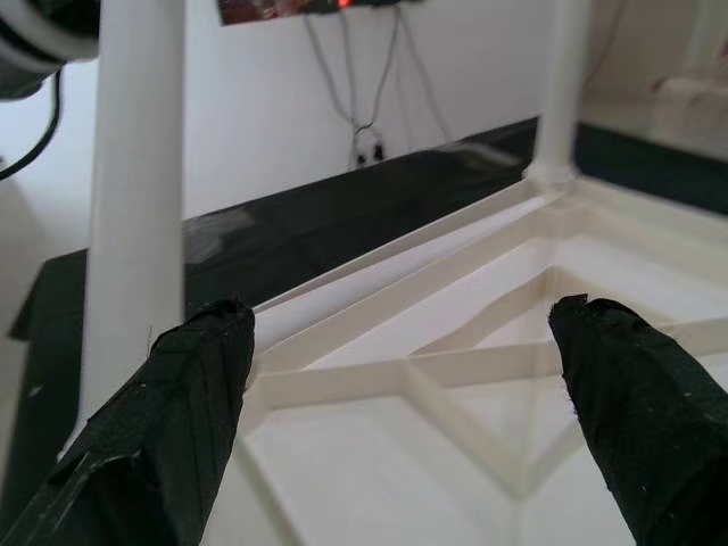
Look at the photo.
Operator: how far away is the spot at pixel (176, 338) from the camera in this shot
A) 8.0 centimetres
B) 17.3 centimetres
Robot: A
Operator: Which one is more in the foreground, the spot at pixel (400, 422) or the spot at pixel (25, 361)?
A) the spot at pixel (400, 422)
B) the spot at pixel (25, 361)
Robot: A
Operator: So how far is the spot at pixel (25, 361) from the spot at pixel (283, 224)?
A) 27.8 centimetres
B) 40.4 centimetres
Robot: A
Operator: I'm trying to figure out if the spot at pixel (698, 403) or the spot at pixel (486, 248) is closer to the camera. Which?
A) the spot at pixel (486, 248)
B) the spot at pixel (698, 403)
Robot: B
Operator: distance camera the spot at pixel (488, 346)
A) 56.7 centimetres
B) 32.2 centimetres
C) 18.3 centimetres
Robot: B
